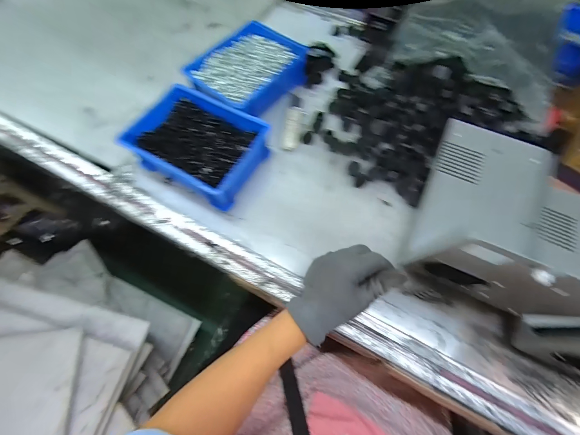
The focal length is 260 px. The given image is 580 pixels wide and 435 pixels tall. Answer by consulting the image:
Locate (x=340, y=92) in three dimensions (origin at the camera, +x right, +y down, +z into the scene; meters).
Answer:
(0.099, -0.243, 0.500)

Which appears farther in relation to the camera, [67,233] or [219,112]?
[67,233]

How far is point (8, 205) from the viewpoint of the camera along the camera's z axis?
83.9 cm

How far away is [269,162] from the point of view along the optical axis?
43.6 centimetres

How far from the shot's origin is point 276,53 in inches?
19.04

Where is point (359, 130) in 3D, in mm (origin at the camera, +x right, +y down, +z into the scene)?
(126, -159, 469)

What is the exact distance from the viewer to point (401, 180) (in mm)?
422

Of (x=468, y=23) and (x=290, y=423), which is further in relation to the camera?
(x=468, y=23)

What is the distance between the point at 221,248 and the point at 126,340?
56.3 cm

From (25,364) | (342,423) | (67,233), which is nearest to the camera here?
(342,423)

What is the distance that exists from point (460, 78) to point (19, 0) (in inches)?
39.06

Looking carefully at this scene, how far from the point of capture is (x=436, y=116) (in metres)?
0.443

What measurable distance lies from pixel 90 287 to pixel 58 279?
10.7 centimetres

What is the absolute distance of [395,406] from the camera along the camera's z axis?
1.354ft

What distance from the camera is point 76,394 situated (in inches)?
25.72

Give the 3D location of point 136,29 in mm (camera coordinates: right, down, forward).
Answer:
(-340, -415, 567)

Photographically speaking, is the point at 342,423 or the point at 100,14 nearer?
the point at 342,423

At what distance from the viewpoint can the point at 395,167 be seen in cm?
42.5

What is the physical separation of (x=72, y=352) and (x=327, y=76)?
1.010 meters

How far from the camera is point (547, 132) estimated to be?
41.0 cm

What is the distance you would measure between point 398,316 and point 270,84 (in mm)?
421

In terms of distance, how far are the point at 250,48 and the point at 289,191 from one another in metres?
0.298

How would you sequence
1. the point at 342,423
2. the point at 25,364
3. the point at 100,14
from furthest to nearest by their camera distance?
the point at 25,364 → the point at 100,14 → the point at 342,423
